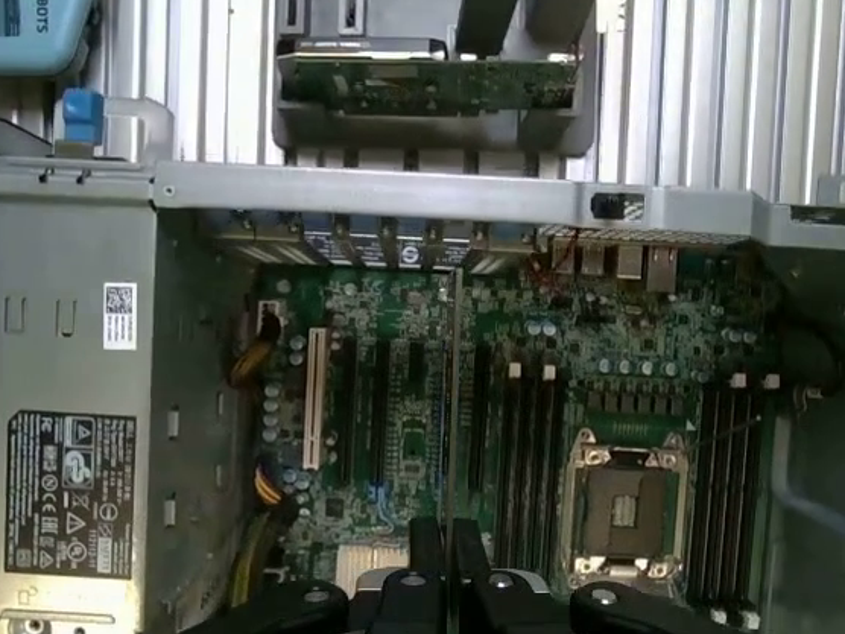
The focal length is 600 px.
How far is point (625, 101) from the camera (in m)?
0.39
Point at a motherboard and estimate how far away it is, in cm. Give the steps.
Location: (572, 402)
Edges: (259, 406), (766, 431)
Apparent span = sqrt((766 - 259)^2 + (431 - 406)^2) = 508 px
Actual span: about 31.5 cm
Distance from the camera = focal length * actual span / apparent span = 600 * 31.5 / 508 = 37.2 cm
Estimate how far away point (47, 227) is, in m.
0.23
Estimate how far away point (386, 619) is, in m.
0.10
